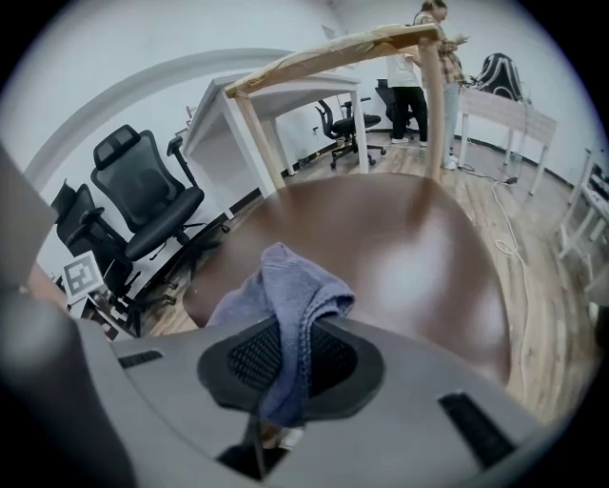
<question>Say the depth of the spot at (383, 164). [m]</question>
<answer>1.212</answer>
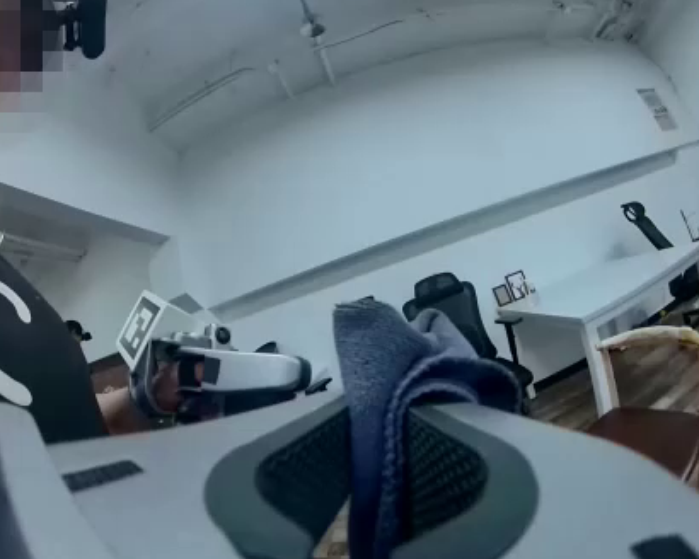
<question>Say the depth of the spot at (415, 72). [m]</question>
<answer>1.815</answer>
